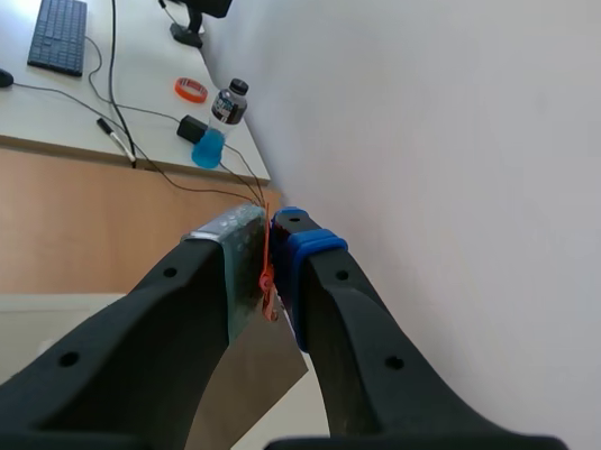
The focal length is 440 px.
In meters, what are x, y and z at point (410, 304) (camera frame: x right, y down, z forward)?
(0.195, 0.141, 0.776)

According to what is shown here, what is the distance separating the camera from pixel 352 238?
0.906 m

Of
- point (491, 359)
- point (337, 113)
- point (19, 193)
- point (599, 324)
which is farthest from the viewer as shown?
point (337, 113)

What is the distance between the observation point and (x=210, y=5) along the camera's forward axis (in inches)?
47.70

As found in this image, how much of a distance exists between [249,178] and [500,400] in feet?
2.355

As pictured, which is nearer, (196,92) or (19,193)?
(19,193)

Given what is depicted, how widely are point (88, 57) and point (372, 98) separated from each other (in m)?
0.735

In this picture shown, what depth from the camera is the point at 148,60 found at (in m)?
1.233

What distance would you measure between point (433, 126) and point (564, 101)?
0.714ft

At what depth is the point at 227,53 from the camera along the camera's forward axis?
1429mm

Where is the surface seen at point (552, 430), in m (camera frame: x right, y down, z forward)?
(0.332, 0.272, 0.572)

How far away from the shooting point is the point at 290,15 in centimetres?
113.2

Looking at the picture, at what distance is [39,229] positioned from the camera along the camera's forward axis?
71.6 cm

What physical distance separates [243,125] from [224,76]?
29.0 centimetres

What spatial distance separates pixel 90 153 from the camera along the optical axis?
885mm

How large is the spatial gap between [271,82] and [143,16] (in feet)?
1.840

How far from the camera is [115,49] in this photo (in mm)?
1182

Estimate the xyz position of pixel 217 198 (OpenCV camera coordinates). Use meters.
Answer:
(-0.184, -0.060, 0.983)

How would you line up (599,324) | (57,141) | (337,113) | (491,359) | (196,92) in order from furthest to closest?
(196,92), (337,113), (57,141), (491,359), (599,324)

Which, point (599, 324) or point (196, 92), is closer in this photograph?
point (599, 324)

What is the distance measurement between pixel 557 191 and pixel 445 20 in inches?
14.12

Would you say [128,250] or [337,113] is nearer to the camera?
[128,250]

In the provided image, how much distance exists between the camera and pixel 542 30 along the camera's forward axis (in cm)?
60.1
